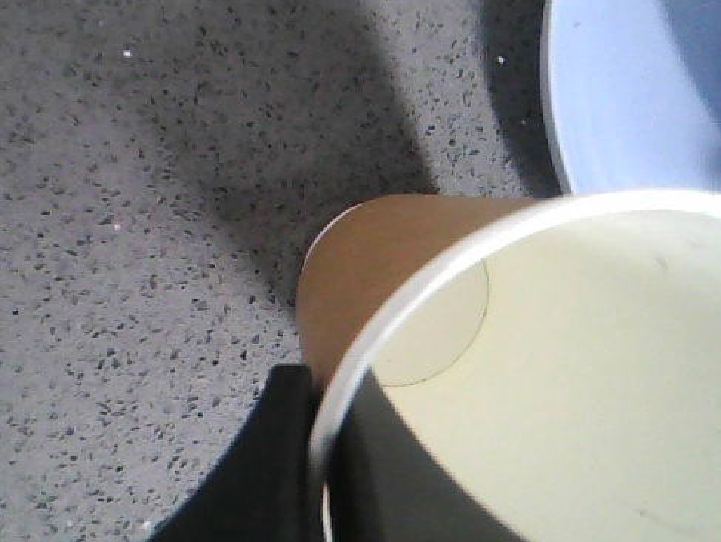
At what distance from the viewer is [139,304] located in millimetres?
210

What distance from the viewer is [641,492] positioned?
0.144 m

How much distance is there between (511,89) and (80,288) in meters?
0.148

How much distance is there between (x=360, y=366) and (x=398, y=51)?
0.157 meters

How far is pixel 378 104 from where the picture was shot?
0.744ft

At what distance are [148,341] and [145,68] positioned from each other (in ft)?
0.262

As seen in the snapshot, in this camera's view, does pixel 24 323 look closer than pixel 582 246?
No

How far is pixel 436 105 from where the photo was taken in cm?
23.2

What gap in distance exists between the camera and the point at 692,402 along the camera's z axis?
0.141m

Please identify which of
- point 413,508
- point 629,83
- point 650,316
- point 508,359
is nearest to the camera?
point 413,508

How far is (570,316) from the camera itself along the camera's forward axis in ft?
0.561

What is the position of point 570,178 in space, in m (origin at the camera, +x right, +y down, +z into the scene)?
(0.065, -0.029, 0.231)

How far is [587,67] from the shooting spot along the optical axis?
0.228 m

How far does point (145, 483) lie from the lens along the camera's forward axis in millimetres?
213

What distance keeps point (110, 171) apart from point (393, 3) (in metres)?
0.101

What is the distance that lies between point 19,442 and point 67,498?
21mm

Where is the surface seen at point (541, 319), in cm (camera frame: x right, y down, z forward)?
(4.4, 1.2, 18.2)

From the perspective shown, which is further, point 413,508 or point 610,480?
point 610,480

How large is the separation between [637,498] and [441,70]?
140mm

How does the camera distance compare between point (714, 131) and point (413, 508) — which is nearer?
point (413, 508)

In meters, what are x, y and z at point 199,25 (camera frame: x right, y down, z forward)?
(-0.048, -0.073, 0.211)

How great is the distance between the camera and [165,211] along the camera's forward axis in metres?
0.211

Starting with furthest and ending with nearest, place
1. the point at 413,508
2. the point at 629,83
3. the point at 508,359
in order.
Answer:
the point at 629,83 → the point at 508,359 → the point at 413,508
